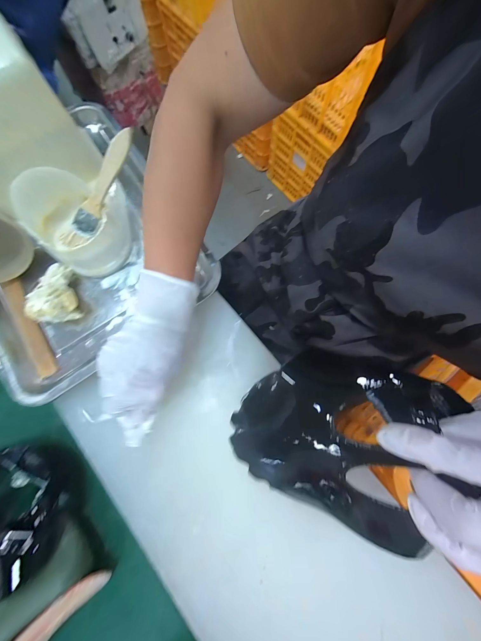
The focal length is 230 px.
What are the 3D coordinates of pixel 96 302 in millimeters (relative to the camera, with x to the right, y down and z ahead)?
(-196, -24, 315)

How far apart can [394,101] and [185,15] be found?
1491 mm

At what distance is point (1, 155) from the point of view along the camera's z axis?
234 millimetres

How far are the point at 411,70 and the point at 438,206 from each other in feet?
0.270

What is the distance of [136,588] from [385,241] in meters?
0.506

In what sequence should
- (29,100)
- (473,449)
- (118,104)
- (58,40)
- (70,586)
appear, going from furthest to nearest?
(118,104), (58,40), (70,586), (29,100), (473,449)

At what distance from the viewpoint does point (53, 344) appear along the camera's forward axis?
30.2 centimetres

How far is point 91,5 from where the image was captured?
66.0 cm

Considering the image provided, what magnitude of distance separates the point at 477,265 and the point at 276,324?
12.13 inches

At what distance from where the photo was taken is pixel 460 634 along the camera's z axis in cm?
27.3

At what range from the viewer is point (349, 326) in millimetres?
332

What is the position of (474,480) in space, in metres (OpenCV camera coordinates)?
(0.128, 0.087, 0.127)

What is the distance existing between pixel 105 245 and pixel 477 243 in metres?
0.366

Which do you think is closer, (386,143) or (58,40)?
(386,143)

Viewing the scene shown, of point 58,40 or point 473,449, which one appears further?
point 58,40

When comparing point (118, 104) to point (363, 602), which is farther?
point (118, 104)

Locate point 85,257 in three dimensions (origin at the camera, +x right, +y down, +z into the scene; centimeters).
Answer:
(-19.7, -8.1, 29.5)

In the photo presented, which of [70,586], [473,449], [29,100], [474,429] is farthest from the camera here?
[70,586]

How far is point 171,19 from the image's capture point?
1.160 m

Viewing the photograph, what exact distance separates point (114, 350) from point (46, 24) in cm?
108.4

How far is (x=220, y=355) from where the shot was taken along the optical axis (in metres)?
0.299

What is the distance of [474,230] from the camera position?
150mm

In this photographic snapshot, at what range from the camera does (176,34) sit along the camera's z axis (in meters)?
1.196
